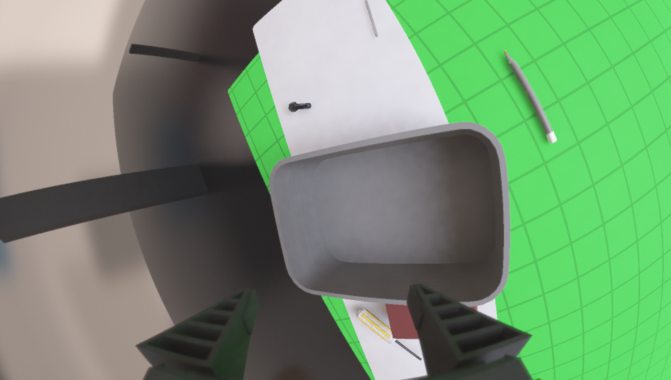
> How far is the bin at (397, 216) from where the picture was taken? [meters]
0.280
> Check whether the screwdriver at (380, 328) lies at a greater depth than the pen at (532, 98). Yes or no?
Yes.
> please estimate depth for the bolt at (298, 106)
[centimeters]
31.7
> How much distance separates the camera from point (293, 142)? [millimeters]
344
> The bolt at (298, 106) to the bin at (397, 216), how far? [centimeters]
19.1
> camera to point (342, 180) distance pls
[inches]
12.2
